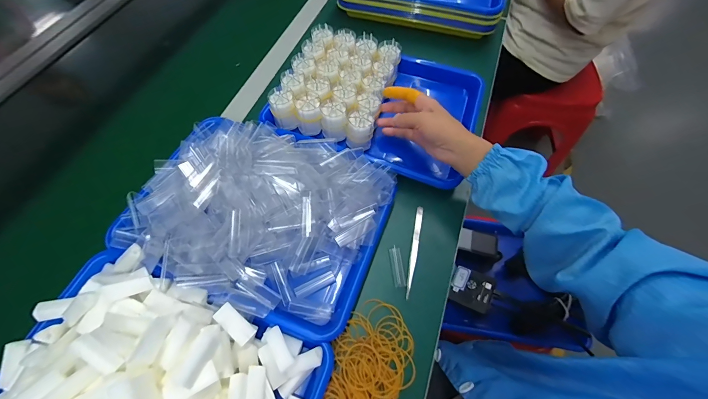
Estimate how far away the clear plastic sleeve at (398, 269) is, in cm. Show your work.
Edges: (394, 245), (401, 287)
Real size: about 5.9 cm
Size in the image = sqrt((401 - 394)^2 + (287 - 245)^2) = 43 px
Focal length: about 310 px
Depth = focal length * real size / size in the image = 310 * 5.9 / 43 = 42.5 cm
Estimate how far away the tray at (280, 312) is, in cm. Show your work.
Edges: (121, 213), (355, 307)
Real size: about 33.4 cm
Size in the image = sqrt((355 - 121)^2 + (307 - 213)^2) = 252 px
Depth = focal length * real size / size in the image = 310 * 33.4 / 252 = 41.1 cm
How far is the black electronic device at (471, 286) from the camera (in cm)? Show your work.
Edges: (450, 283), (492, 298)
Real size: about 9.0 cm
Size in the image = sqrt((492 - 450)^2 + (298 - 283)^2) = 45 px
Depth = focal length * real size / size in the image = 310 * 9.0 / 45 = 62.0 cm
